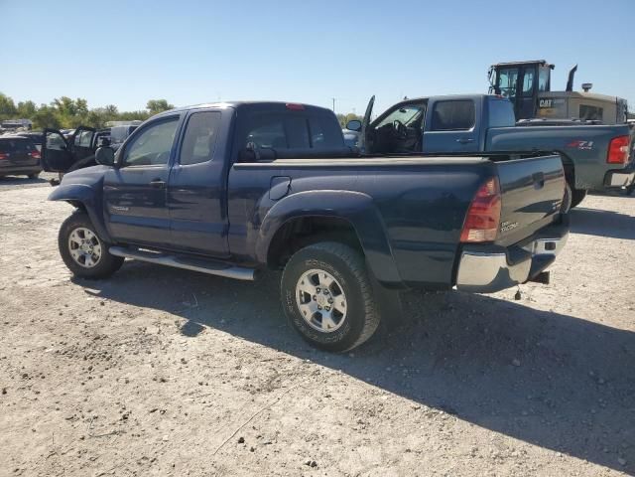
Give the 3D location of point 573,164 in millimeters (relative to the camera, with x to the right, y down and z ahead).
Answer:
(3909, -1127, 7328)

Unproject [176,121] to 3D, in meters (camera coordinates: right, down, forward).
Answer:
(-1.35, -1.11, 4.57)

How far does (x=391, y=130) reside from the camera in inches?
344

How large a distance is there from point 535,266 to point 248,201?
216 centimetres

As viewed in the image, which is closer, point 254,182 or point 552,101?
point 254,182

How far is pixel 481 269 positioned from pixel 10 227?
28.7ft

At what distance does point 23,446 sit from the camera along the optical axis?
259 centimetres

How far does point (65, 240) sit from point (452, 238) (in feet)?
14.4

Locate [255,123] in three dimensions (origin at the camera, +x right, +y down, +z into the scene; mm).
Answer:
(-548, -1013, 4250)

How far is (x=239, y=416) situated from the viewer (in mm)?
2822

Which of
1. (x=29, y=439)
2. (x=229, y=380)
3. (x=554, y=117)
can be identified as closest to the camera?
(x=29, y=439)

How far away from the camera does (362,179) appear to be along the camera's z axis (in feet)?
10.6

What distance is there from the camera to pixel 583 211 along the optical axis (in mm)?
9180

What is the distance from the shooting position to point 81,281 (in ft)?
17.6

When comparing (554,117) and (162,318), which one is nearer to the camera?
(162,318)

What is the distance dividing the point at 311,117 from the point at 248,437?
3229 mm

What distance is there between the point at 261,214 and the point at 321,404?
1.52 metres

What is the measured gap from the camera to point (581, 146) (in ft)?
23.8

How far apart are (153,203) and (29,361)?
171 cm

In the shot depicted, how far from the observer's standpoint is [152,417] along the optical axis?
9.28 ft

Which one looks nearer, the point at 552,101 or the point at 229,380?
the point at 229,380

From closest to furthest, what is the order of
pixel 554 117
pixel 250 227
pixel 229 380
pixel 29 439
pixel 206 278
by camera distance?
pixel 29 439 → pixel 229 380 → pixel 250 227 → pixel 206 278 → pixel 554 117

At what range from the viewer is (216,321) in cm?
420
